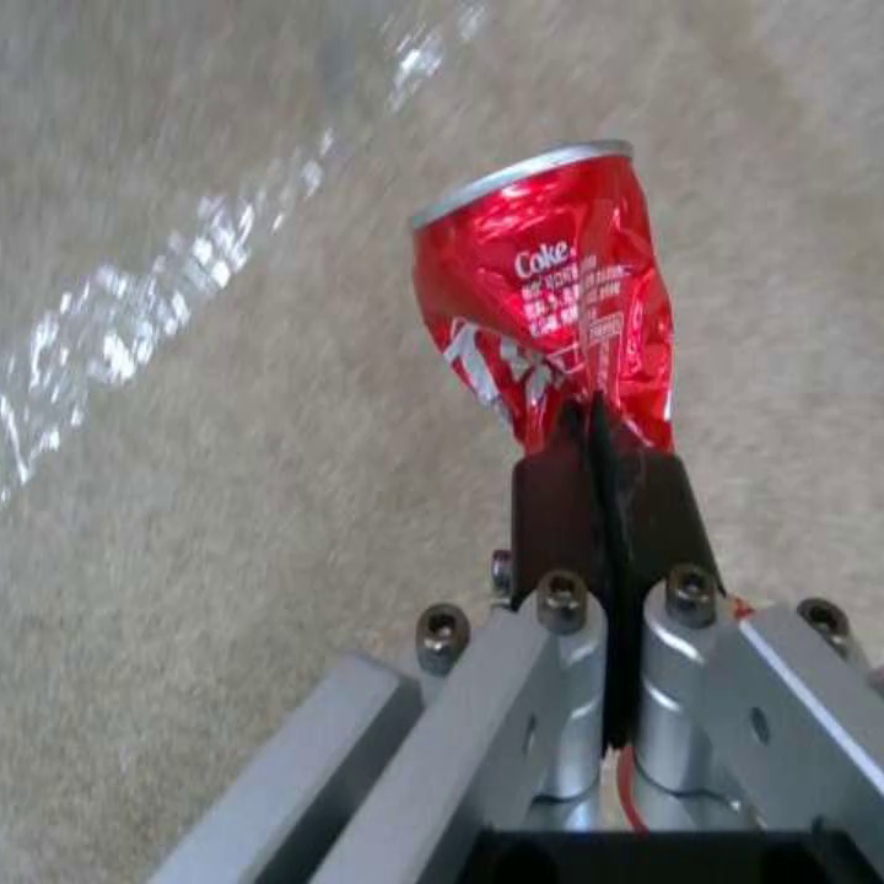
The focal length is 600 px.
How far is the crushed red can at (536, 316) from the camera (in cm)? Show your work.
Actual span ≈ 5.4 cm
Edge pixels: (434, 341), (663, 286)
Apparent span = √((663 − 434)² + (341 − 286)²) = 236 px
Distance = focal length × actual span ÷ apparent span = 600 × 5.4 ÷ 236 = 13.7 cm
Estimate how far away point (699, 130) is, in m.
0.36
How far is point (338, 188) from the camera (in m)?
0.31
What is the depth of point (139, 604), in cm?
27.4
